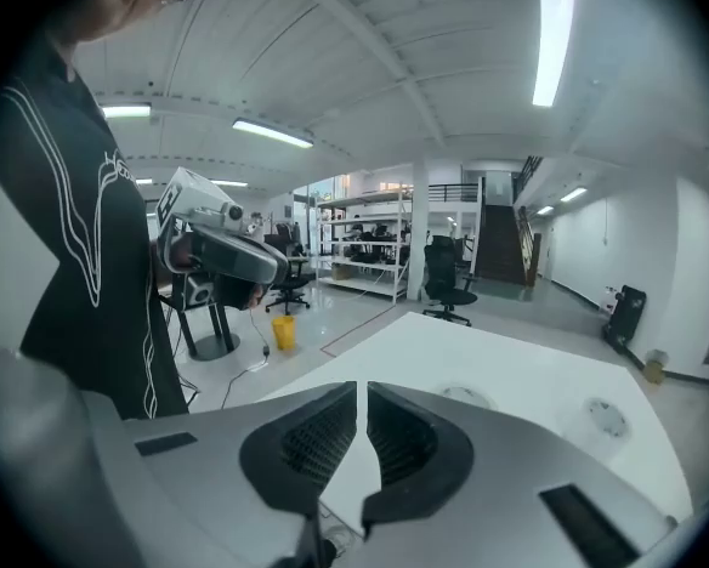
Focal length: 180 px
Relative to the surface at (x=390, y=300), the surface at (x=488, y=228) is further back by 1.17 meters.
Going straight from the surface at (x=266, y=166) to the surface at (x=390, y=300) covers 3.88 meters.
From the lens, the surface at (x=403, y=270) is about 3.08 meters away.
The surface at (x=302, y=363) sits 1.52 meters from the camera.
